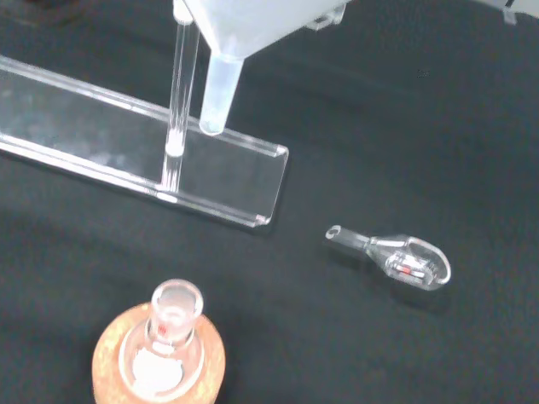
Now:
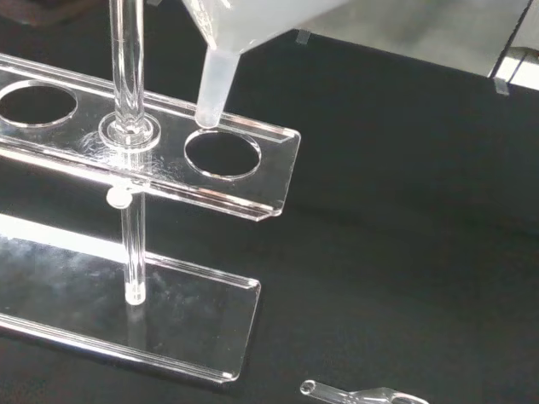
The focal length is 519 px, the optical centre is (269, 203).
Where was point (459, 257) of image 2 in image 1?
[468, 150]
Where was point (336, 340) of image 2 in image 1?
[357, 203]
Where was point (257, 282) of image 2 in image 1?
[284, 149]
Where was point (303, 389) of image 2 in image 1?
[328, 234]
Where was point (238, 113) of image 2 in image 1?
hidden
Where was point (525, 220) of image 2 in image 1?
[529, 126]
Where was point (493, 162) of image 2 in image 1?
[501, 77]
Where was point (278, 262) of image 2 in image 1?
[303, 138]
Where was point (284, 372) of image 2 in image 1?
[310, 222]
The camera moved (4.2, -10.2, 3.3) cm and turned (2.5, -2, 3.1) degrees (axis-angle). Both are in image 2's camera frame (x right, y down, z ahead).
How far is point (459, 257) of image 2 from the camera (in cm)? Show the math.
Match in image 1: (468, 150)
Lens distortion: small
Without the rotation = (468, 150) rotated by (-2.5, 2, -3.1) degrees = (486, 161)
Disparity in y = 161 - 257 = -96 px
Pixels from centre = 161 - 203 = -42 px
Depth = (focal length * move down - pixels from centre * move ahead) / disparity = (519 * (-10.2) - (-42) * 3.3) / (-96) = (-5293.8 - (-138.6)) / (-96) = -5155.2 / (-96) = 53.7 cm
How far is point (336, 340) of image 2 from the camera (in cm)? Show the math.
Match in image 1: (357, 203)
Lens distortion: small
Without the rotation = (357, 203) rotated by (-2.5, 2, -3.1) degrees = (376, 220)
Disparity in y = 220 - 340 = -120 px
Pixels from centre = 220 - 203 = 17 px
Depth = (focal length * move down - pixels from centre * move ahead) / disparity = (519 * (-10.2) - 17 * 3.3) / (-120) = (-5293.8 - 56.1) / (-120) = -5349.9 / (-120) = 44.6 cm
